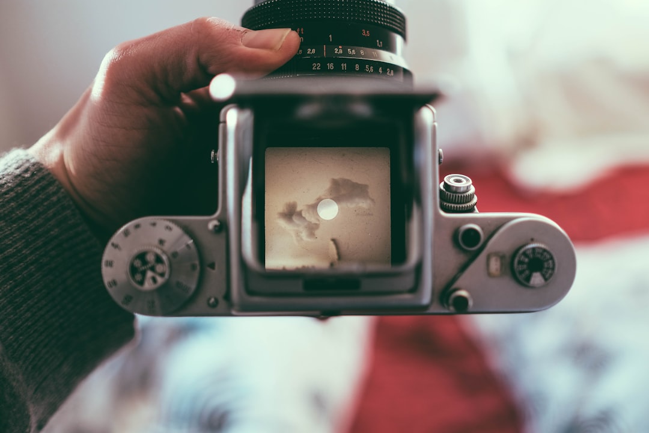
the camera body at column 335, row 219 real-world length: 136 millimeters
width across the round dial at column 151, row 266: 29 millimeters
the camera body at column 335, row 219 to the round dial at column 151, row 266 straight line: 58 millimeters
